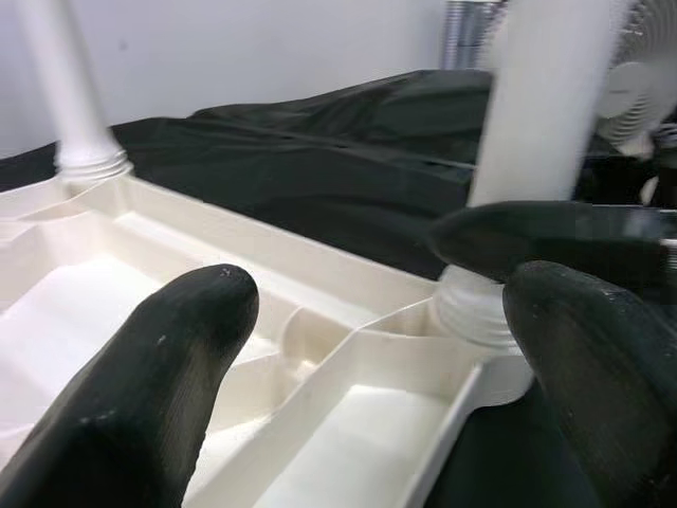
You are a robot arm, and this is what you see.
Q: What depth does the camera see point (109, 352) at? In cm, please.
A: About 6.4 cm.
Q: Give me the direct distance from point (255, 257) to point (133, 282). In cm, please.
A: About 8.8 cm.
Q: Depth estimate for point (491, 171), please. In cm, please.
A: About 17.5 cm.
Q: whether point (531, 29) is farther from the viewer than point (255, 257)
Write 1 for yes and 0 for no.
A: 0
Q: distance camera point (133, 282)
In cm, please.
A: About 30.1 cm.
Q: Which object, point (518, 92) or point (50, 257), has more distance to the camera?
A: Point (50, 257).
